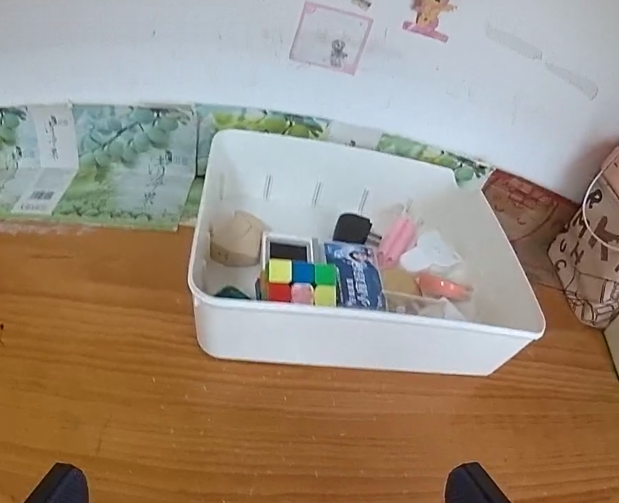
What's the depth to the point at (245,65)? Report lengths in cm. About 43.4 centimetres.
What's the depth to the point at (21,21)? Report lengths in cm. About 35.5 centimetres.
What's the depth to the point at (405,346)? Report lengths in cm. About 34.1 centimetres.
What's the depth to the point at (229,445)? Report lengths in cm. About 29.3 centimetres.
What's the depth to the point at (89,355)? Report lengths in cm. About 31.9 centimetres.
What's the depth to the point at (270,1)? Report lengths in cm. About 38.7 centimetres.
